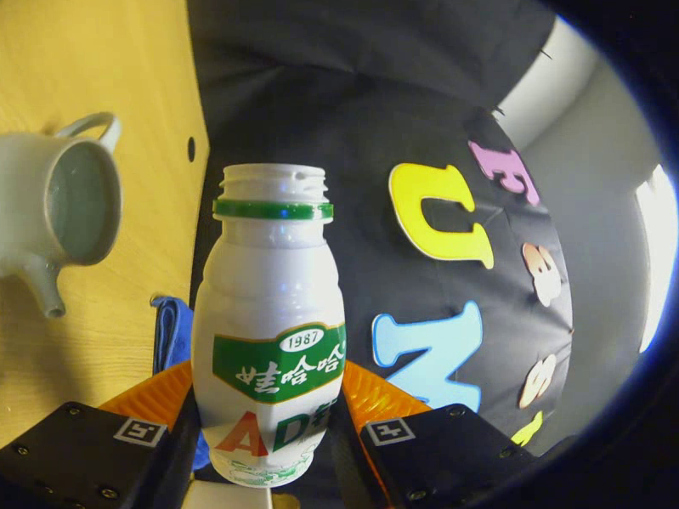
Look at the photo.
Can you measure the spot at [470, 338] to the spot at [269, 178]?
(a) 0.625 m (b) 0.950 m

(a)

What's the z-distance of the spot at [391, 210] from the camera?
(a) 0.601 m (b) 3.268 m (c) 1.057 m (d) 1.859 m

(a)

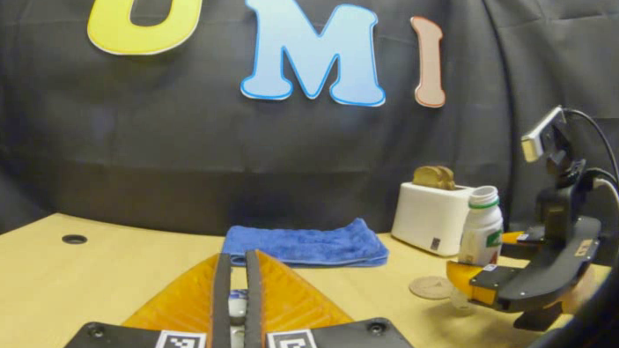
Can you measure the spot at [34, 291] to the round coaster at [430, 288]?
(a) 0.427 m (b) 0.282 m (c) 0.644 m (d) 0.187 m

(c)

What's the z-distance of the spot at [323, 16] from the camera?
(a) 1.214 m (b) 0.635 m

(b)

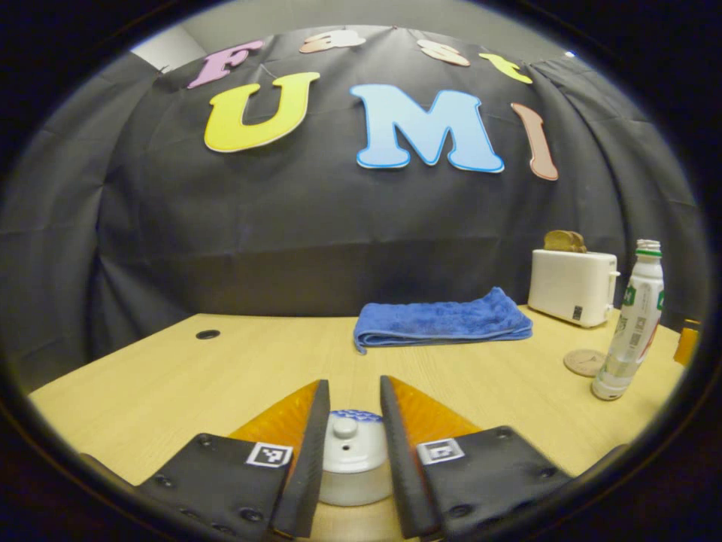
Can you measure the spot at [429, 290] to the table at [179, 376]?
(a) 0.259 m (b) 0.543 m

(b)

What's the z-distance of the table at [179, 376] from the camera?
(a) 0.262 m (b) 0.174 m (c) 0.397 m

(a)

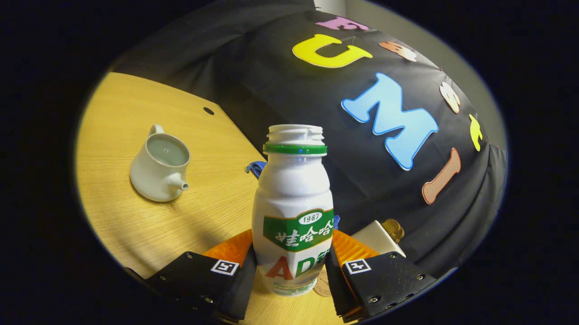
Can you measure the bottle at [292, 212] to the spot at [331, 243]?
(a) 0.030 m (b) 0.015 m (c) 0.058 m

(c)

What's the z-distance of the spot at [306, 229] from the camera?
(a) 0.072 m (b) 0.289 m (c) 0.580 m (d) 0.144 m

(a)

